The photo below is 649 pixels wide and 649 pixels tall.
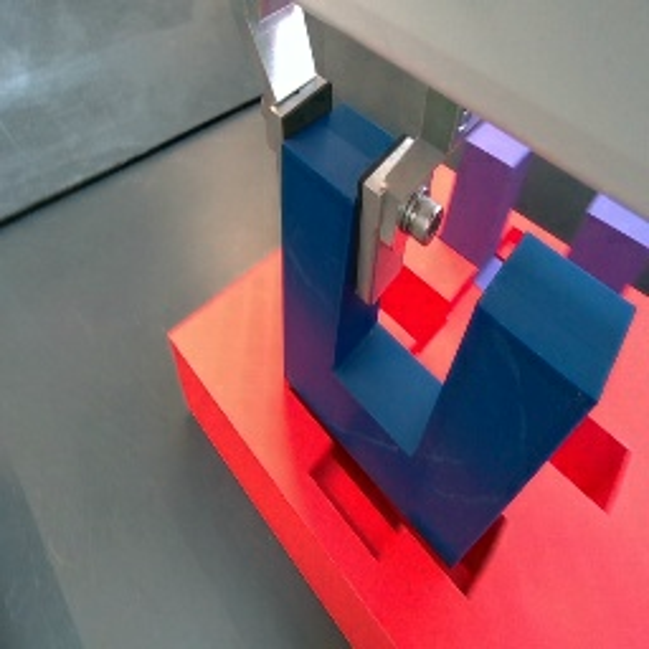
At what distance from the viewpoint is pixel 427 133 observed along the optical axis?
111mm

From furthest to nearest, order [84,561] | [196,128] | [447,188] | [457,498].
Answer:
1. [196,128]
2. [447,188]
3. [84,561]
4. [457,498]

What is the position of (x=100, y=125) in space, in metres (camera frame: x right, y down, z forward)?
(-0.204, -0.140, 0.368)

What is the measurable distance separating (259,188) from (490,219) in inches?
8.60

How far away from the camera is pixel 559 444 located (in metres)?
0.099

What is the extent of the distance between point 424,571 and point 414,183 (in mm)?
115

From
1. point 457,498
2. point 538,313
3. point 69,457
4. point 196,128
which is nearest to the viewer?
point 538,313

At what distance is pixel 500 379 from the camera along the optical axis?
0.103 meters

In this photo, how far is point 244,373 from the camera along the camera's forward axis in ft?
0.661

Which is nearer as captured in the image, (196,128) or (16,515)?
(16,515)

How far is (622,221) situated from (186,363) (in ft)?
0.738

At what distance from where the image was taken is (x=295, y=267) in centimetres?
15.1

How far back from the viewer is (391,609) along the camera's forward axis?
0.149 metres

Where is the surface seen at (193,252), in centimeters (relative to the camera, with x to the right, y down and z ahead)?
(-10.2, -4.4, 32.6)

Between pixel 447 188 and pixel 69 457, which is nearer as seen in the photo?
pixel 69 457

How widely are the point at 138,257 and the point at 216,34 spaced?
23.5cm

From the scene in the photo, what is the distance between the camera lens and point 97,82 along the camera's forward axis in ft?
1.212

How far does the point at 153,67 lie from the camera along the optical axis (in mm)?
398

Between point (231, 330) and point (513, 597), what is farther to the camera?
point (231, 330)

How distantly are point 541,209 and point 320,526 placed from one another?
30.8cm

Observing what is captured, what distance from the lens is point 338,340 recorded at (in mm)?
153

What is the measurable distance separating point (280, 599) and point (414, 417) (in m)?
0.104

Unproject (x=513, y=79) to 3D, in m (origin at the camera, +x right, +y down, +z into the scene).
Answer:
(0.033, -0.031, 0.065)
